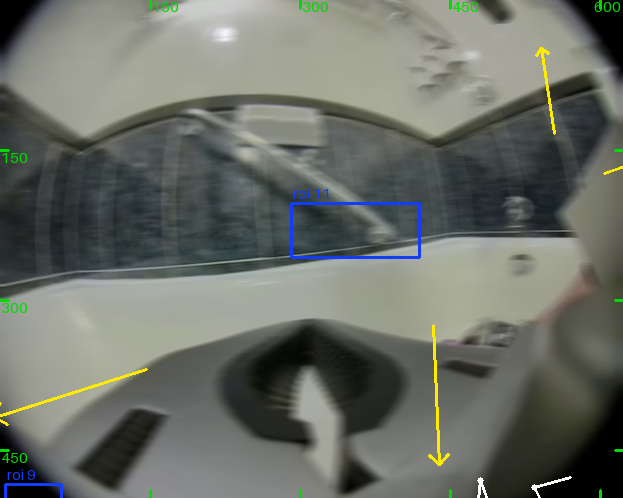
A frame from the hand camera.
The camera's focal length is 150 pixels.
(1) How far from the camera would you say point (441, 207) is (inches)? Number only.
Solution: 21.7
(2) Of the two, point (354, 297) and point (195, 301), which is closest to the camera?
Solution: point (195, 301)
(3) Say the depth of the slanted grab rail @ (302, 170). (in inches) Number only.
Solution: 11.3
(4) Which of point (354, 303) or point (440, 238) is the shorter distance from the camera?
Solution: point (354, 303)
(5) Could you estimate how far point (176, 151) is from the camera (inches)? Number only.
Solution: 10.4
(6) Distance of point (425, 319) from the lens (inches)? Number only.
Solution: 16.7
